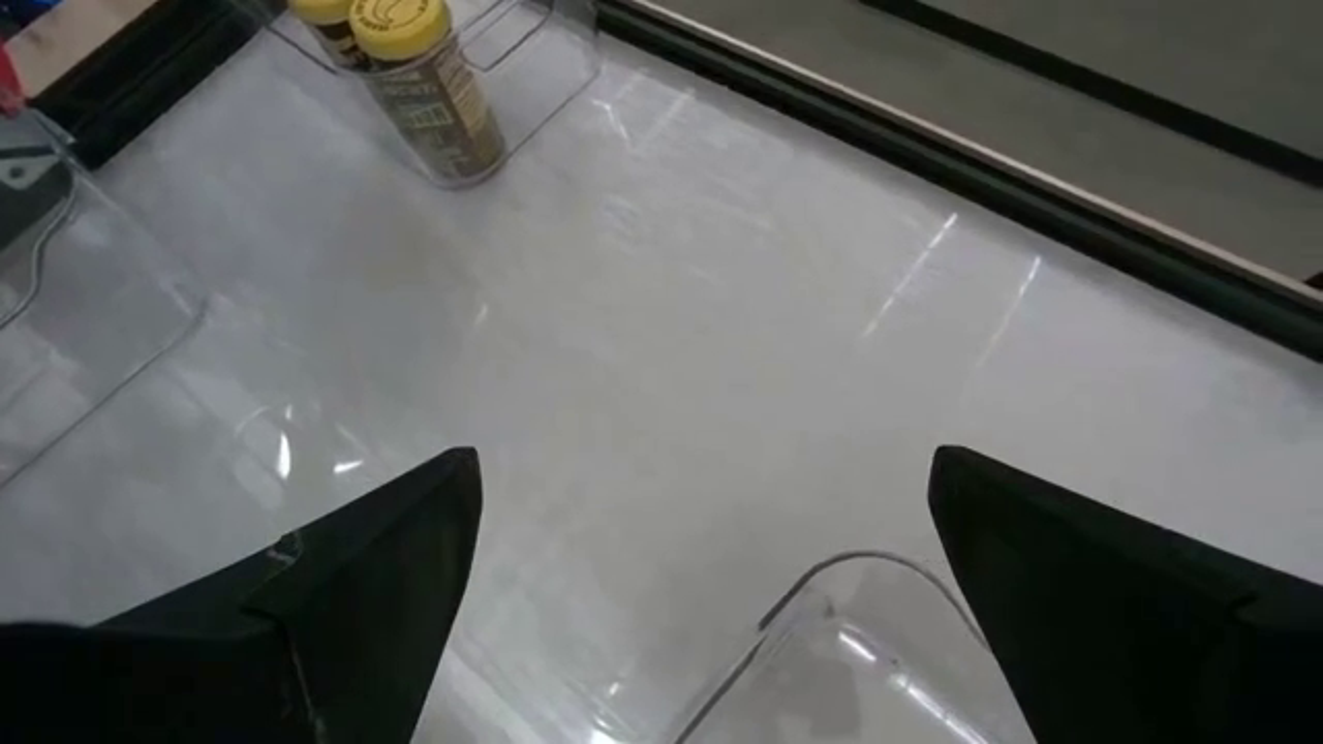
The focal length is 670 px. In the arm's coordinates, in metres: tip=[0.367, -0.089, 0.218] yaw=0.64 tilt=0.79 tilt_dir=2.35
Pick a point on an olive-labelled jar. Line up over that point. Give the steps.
Olive-labelled jar: at (420, 79)
Where the gripper would land: (752, 606)
Error right in the picture ~ -0.157 m
Error up in the picture ~ 0.258 m
Picture right, in the arm's axes = (cos(yaw), sin(yaw)) = (cos(0.64), sin(0.64)) = (0.802, 0.597)
Picture up, in the arm's axes = (-sin(yaw), cos(yaw)) = (-0.597, 0.802)
Move = error right * picture right + error up * picture up = -0.157 * (0.802, 0.597) + 0.258 * (-0.597, 0.802) = (-0.280, 0.113) m
Target = tip + move = (0.367, -0.089) + (-0.280, 0.113) = (0.087, 0.024) m
Distance to move = sqrt((-0.280)**2 + 0.113**2) = 0.302 m
Lined up already (within 0.02 m)? 0.302 >= 0.02, so no
